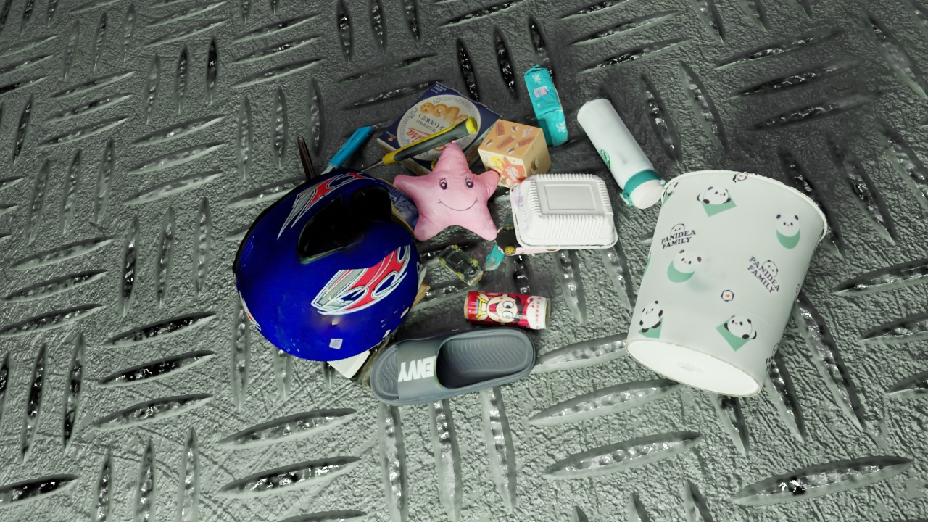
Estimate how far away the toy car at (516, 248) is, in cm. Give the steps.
Opposite edges: (502, 227), (552, 252)
Physical size: about 9.5 cm
Size in pixels = sqrt((552 - 502)^2 + (252 - 227)^2) = 56 px
Focal length: about 670 px
Depth = focal length * physical size / size in pixels = 670 * 9.5 / 56 = 113.7 cm
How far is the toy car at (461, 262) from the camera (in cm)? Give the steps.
Opposite edges: (443, 249), (480, 280)
Physical size: about 8.4 cm
Size in pixels = sqrt((480 - 443)^2 + (280 - 249)^2) = 48 px
Depth = focal length * physical size / size in pixels = 670 * 8.4 / 48 = 117.2 cm
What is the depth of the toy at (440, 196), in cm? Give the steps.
Opposite edges: (392, 182), (499, 181)
Physical size: about 18.5 cm
Size in pixels = sqrt((499 - 392)^2 + (182 - 181)^2) = 107 px
Depth = focal length * physical size / size in pixels = 670 * 18.5 / 107 = 115.8 cm
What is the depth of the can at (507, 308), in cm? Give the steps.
Opposite edges: (464, 305), (549, 314)
Physical size: about 13.7 cm
Size in pixels = sqrt((549 - 464)^2 + (314 - 305)^2) = 85 px
Depth = focal length * physical size / size in pixels = 670 * 13.7 / 85 = 108.0 cm
